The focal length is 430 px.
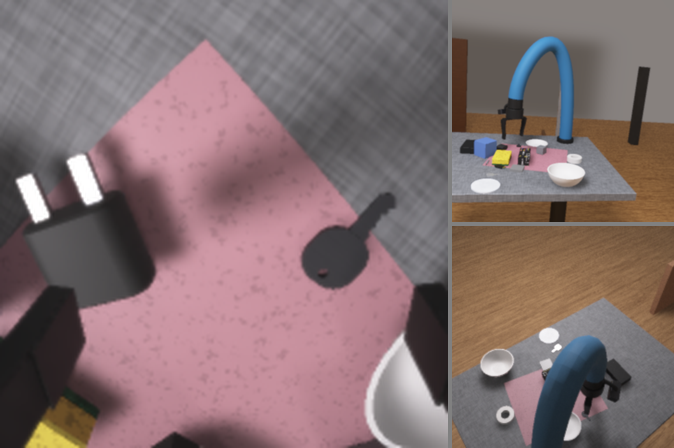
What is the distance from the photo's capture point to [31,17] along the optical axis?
0.430 ft

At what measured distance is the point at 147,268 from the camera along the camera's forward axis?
0.148 metres

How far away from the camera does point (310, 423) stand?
0.635 feet

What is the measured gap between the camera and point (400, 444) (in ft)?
0.565

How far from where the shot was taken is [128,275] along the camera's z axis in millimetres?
143

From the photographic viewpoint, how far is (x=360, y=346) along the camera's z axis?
17.5 cm

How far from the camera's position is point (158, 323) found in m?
0.174

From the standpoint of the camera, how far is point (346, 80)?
5.32 inches
